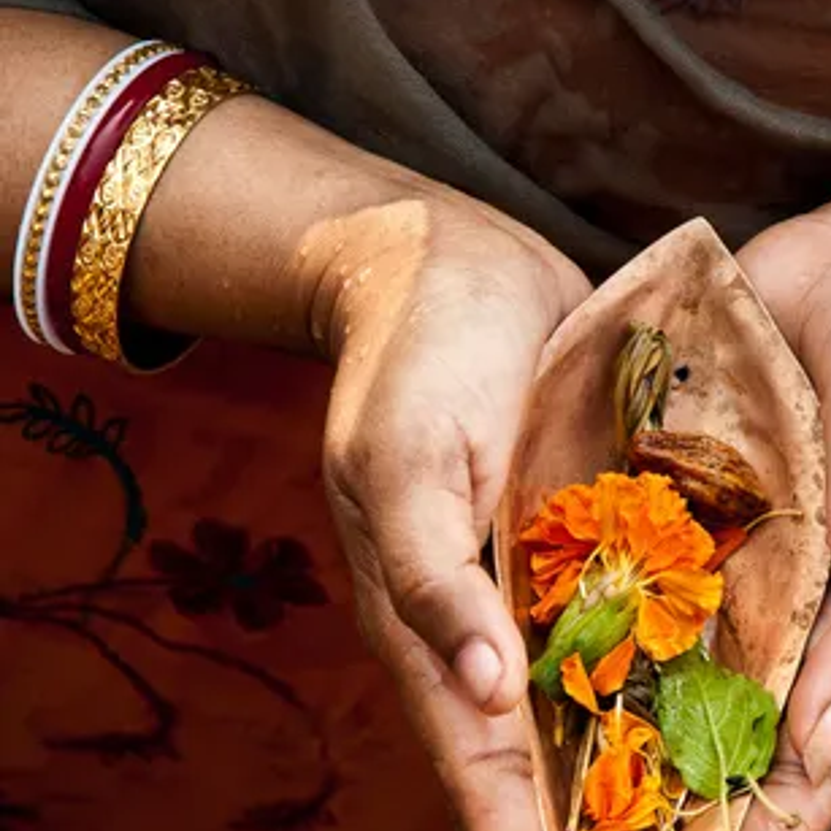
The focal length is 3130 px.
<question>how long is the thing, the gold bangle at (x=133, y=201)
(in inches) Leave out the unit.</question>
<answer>2.4</answer>
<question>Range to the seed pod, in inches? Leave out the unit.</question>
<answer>25.6</answer>
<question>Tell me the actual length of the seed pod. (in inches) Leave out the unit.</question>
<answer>1.2</answer>
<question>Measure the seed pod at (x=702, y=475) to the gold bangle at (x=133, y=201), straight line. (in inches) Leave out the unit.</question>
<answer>5.1</answer>
